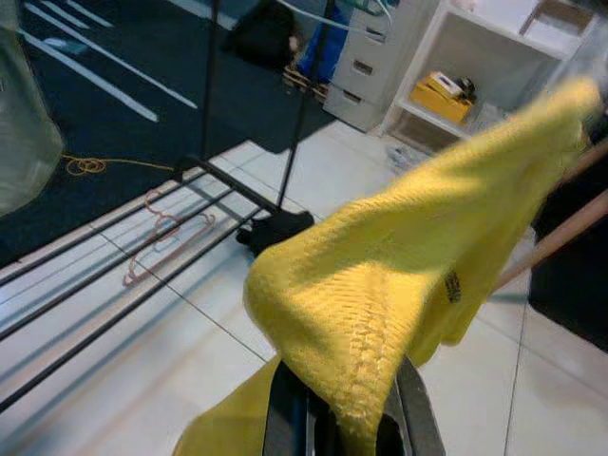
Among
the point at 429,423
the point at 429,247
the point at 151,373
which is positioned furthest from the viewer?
the point at 151,373

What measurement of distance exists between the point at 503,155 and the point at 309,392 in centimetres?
7.8

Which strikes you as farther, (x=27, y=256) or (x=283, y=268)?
(x=27, y=256)

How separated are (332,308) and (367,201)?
0.026 m

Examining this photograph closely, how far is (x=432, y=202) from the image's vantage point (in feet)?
0.306

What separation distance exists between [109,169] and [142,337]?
59.3 centimetres

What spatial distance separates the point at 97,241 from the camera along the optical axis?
1.016 m

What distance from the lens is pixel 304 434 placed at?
0.063m

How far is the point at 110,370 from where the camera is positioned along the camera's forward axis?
80.3 cm

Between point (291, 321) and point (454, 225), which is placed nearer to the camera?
point (291, 321)

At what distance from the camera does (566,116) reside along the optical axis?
0.339 feet

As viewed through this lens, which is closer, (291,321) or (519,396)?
(291,321)

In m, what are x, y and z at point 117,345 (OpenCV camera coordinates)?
(-0.419, 0.258, 0.843)

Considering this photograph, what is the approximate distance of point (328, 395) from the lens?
0.066 metres

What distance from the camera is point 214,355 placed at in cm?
88.8

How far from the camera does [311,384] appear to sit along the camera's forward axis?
0.068 m

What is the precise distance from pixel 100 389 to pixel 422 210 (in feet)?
2.879

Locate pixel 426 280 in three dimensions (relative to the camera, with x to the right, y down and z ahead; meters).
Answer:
(0.028, 0.013, 0.093)

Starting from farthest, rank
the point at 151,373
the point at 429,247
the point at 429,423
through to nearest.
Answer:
the point at 151,373 > the point at 429,247 > the point at 429,423

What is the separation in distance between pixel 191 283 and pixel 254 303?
0.988 metres

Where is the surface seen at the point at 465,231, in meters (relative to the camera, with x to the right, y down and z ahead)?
(0.044, 0.001, 0.108)

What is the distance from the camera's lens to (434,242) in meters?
0.098

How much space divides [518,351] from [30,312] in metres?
1.312
